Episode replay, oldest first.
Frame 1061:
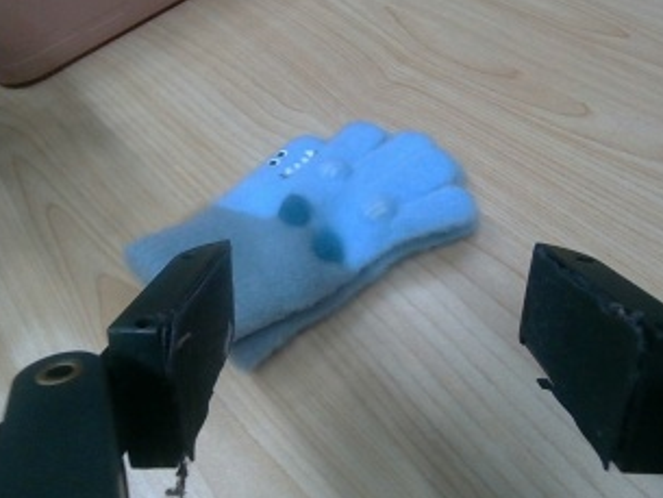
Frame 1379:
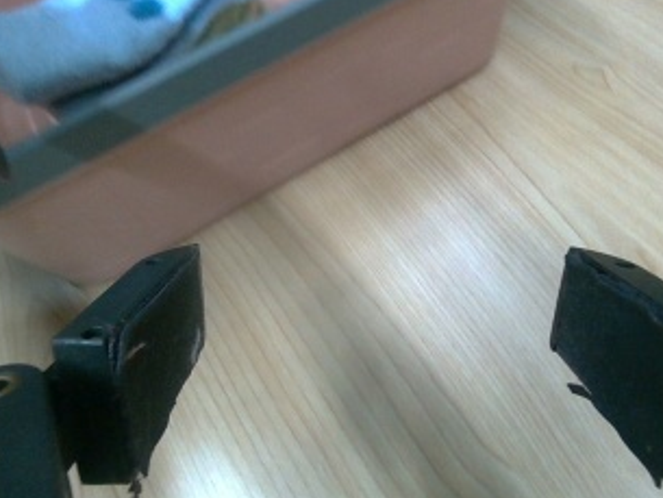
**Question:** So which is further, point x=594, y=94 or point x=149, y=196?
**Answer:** Point x=594, y=94.

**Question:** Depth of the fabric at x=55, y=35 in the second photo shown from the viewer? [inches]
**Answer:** 6.9 inches.

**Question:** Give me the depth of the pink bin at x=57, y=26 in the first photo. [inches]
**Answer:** 11.0 inches.

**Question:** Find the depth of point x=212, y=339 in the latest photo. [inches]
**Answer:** 7.6 inches.

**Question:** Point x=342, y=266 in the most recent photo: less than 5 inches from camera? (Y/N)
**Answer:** N.

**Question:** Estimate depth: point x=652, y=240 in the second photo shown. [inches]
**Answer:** 7.3 inches.

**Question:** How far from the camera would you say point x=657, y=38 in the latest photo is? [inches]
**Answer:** 9.1 inches.

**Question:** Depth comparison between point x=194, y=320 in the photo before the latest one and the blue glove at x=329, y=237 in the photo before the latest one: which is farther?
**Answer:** The blue glove at x=329, y=237 in the photo before the latest one.

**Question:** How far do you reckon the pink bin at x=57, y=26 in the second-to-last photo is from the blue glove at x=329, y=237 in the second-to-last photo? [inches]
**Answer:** 8.9 inches.

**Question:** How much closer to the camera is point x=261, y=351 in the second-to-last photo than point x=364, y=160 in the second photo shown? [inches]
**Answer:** 1.9 inches.

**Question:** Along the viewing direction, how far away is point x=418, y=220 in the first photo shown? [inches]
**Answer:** 7.4 inches.

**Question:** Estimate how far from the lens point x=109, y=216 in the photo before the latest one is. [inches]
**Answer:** 9.0 inches.

